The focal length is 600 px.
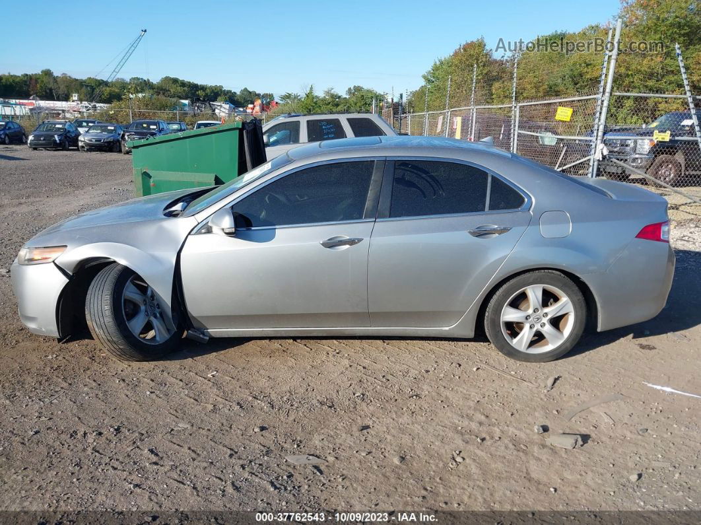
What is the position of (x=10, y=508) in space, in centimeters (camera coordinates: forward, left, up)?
(288, 162, -117)

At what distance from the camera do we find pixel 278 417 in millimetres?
3719

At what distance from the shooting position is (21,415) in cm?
375

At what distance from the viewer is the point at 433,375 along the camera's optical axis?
13.9 feet

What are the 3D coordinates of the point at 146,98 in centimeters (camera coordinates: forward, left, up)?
(5262, 1782, 1434)

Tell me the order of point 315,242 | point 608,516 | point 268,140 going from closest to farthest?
point 608,516
point 315,242
point 268,140

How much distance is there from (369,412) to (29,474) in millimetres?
1906

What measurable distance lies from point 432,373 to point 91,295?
8.19 ft

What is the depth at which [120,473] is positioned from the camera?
316 centimetres

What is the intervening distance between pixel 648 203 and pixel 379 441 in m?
2.67

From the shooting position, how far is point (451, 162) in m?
4.38

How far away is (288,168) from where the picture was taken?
4414 millimetres

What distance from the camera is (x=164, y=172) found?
25.1 ft

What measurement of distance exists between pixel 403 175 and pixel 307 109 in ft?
98.5

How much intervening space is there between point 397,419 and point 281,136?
9401 mm

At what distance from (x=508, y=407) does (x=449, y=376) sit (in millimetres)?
540

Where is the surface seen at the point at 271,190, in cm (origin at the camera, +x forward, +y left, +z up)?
(438, 57, 52)

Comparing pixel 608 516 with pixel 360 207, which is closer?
pixel 608 516

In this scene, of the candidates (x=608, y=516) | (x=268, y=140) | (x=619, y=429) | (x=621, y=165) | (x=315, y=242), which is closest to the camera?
(x=608, y=516)

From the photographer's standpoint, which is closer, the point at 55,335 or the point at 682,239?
the point at 55,335

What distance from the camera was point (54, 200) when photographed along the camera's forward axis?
12.8 m

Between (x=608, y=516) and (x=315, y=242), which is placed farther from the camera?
(x=315, y=242)

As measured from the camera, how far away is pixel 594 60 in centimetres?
2102
